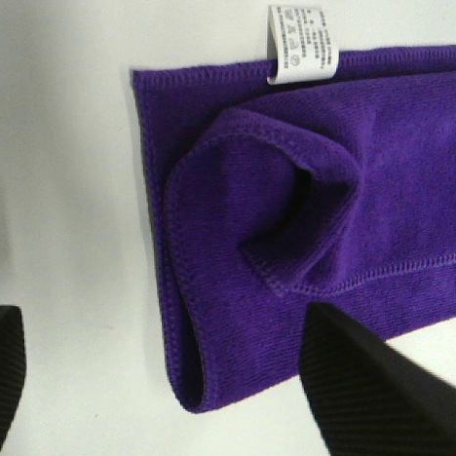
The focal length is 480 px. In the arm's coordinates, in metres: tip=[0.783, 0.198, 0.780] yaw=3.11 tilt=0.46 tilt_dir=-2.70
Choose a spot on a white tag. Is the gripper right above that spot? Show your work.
White tag: at (306, 48)
Going straight down, the gripper lands at: (103, 285)
Offset right in the picture ≈ 0.076 m
Offset up in the picture ≈ 0.082 m
Picture right, in the arm's axes = (cos(yaw), sin(yaw)) = (cos(3.11), sin(3.11)) = (-1.000, 0.032)
Picture up, in the arm's axes = (-sin(yaw), cos(yaw)) = (-0.032, -1.000)
Move = offset right × picture right + offset up × picture up = 0.076 × (-1.000, 0.032) + 0.082 × (-0.032, -1.000) = (-0.079, -0.080) m
Target = tip + move = (0.783, 0.198) + (-0.079, -0.080) = (0.704, 0.118) m
Length of the move = √((-0.079)² + (-0.080)²) = 0.112 m
Lined up (within 0.02 m)? 0.112 ≥ 0.02, so no
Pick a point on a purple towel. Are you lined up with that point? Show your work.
Purple towel: at (302, 194)
Going straight down, the gripper lands at: (103, 285)
Offset right in the picture ≈ 0.078 m
Offset up in the picture ≈ 0.028 m
Picture right, in the arm's axes = (cos(yaw), sin(yaw)) = (cos(3.11), sin(3.11)) = (-1.000, 0.032)
Picture up, in the arm's axes = (-sin(yaw), cos(yaw)) = (-0.032, -1.000)
Move = offset right × picture right + offset up × picture up = 0.078 × (-1.000, 0.032) + 0.028 × (-0.032, -1.000) = (-0.079, -0.026) m
Target = tip + move = (0.783, 0.198) + (-0.079, -0.026) = (0.704, 0.172) m
Length of the move = √((-0.079)² + (-0.026)²) = 0.083 m
Lined up (within 0.02 m)? 0.083 ≥ 0.02, so no
